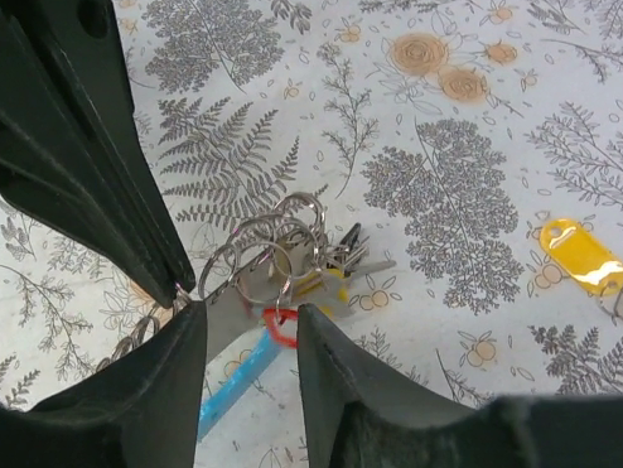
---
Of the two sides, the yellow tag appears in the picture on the right.
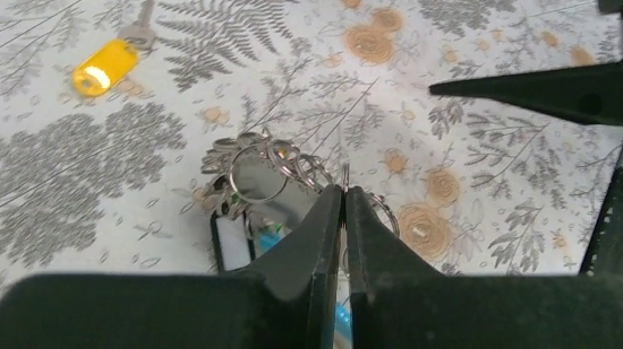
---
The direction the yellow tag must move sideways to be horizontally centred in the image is right.
